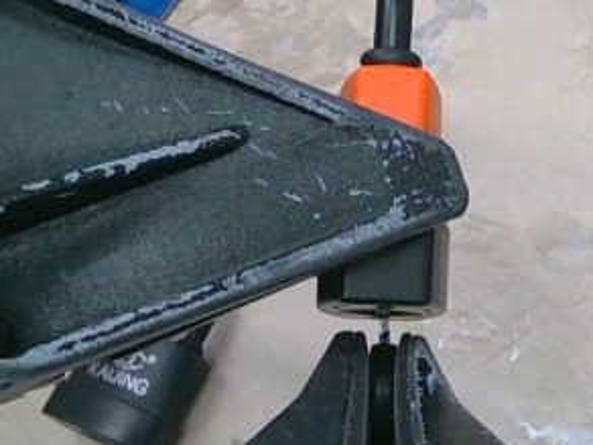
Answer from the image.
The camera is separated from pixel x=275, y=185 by twelve centimetres.
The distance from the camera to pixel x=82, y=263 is twelve centimetres.
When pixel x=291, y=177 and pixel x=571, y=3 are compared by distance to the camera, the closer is pixel x=291, y=177.
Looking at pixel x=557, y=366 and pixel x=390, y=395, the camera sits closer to pixel x=390, y=395.
